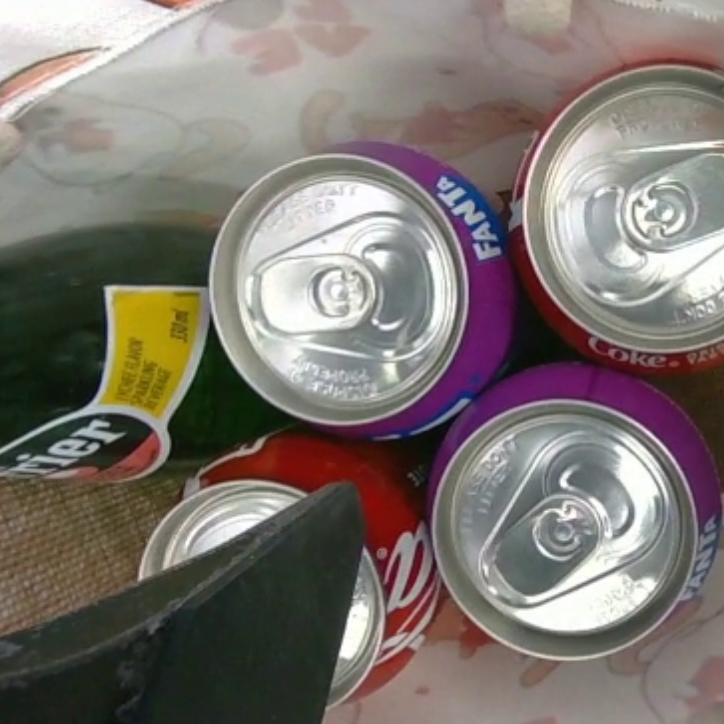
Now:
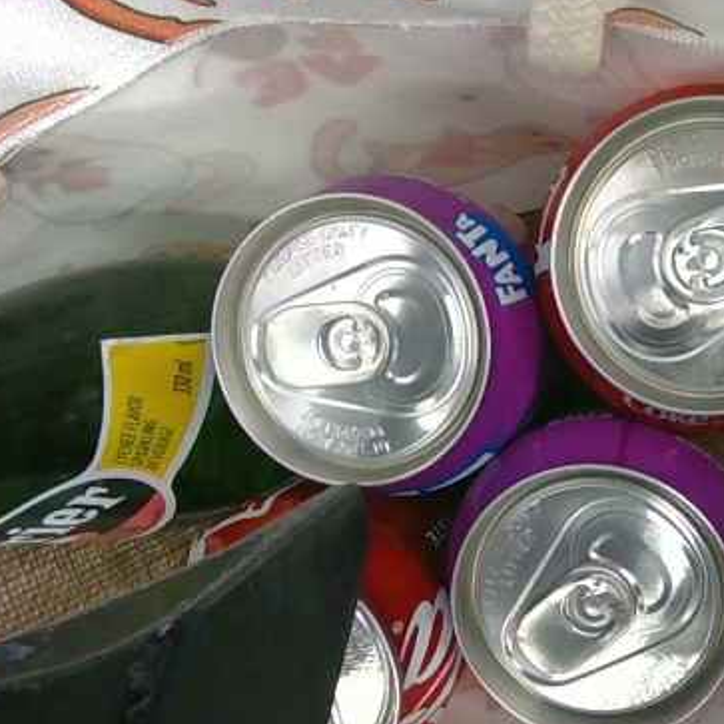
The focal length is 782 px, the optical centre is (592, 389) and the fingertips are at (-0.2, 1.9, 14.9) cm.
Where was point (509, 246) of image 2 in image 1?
[486, 207]
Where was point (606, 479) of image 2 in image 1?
[576, 415]
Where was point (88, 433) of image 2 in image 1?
[85, 373]
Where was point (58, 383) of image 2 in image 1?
[56, 327]
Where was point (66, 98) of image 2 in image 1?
[80, 58]
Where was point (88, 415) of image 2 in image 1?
[83, 358]
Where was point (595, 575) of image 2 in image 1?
[565, 502]
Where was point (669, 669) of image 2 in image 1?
[632, 590]
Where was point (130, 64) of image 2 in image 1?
[140, 27]
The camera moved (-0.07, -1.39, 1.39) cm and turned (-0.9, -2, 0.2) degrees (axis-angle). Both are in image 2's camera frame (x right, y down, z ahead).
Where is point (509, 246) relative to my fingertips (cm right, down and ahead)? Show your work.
Same point in image 1: (486, 207)
Lens distortion: small
With the camera's turn undone = (486, 207) rotated by (0.9, 2, -0.2) degrees = (513, 195)
Parallax in y = 195 - 246 = -51 px
Pixels from centre = 195 - 389 = -194 px
Depth = (focal length * move down - pixels from centre * move ahead) / parallax = (782 * (-1.39) - (-194) * 1.39) / (-51) = (-1086.98 - (-269.66)) / (-51) = -817.32 / (-51) = 16.0 cm
Right of the camera = (x - centre x) * depth / focal length = (509 - 592) * 16.0 / 782 = -1.7 cm
Down from the camera = (y - centre y) * depth / focal length = (246 - 389) * 16.0 / 782 = -2.9 cm
Offset = (right, down, depth) - fingertips = (-1.7, -2.9, 16.0) - (-0.2, 1.9, 14.9) = (-1.5, -4.8, 1.1) cm
Is that point where the fingertips would close? no
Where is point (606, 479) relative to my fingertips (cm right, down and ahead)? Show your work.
Same point in image 1: (576, 415)
Lens distortion: small
With the camera's turn undone = (576, 415) rotated by (0.9, 2, -0.2) degrees = (603, 403)
Parallax in y = 403 - 479 = -76 px
Pixels from centre = 403 - 389 = 14 px
Depth = (focal length * move down - pixels from centre * move ahead) / parallax = (782 * (-1.39) - 14 * 1.39) / (-76) = (-1086.98 - 19.46) / (-76) = -1106.44 / (-76) = 14.6 cm
Right of the camera = (x - centre x) * depth / focal length = (606 - 592) * 14.6 / 782 = 0.3 cm
Down from the camera = (y - centre y) * depth / focal length = (479 - 389) * 14.6 / 782 = 1.7 cm
Offset = (right, down, depth) - fingertips = (0.3, 1.7, 14.6) - (-0.2, 1.9, 14.9) = (0.5, -0.2, -0.3) cm
Is that point where the fingertips would close? yes
